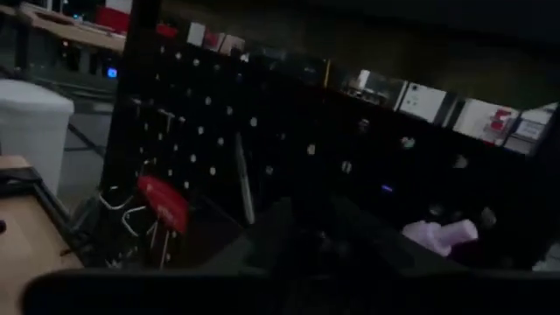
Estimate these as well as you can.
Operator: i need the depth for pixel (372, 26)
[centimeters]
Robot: 11.5
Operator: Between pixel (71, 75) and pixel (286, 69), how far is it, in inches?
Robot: 99.2
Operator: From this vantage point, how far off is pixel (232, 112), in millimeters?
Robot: 274
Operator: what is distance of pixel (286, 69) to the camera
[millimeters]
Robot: 239
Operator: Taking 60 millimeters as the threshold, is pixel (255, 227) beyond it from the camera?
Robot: Yes.
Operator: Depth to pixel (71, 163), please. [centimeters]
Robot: 223.1
